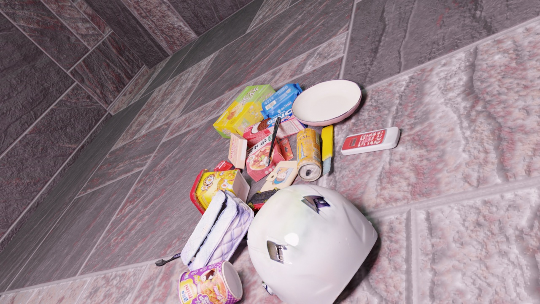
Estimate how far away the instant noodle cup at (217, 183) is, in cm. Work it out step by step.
Edge pixels: (190, 191), (249, 191)
Physical size across the line of sight ≈ 15.8 cm
Size in pixels = 249 − 190 = 59 px
Focal length ≈ 390 px
Distance from the camera = focal length × physical size / size in pixels = 390 × 15.8 / 59 = 104.4 cm
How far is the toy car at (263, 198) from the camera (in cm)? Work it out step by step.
Edge pixels: (253, 211), (277, 187)
Physical size across the line of sight ≈ 7.9 cm
Size in pixels = √((277 − 253)² + (211 − 187)²) = 34 px
Distance from the camera = focal length × physical size / size in pixels = 390 × 7.9 / 34 = 90.6 cm
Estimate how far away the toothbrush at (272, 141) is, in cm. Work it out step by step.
Edge pixels: (278, 117), (267, 164)
Physical size across the line of sight ≈ 13.2 cm
Size in pixels = √((278 − 267)² + (164 − 117)²) = 48 px
Distance from the camera = focal length × physical size / size in pixels = 390 × 13.2 / 48 = 107.2 cm
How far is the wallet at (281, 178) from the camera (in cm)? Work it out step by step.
Edge pixels: (260, 191), (296, 160)
Physical size across the line of sight ≈ 12.0 cm
Size in pixels = √((296 − 260)² + (191 − 160)²) = 48 px
Distance from the camera = focal length × physical size / size in pixels = 390 × 12.0 / 48 = 97.5 cm
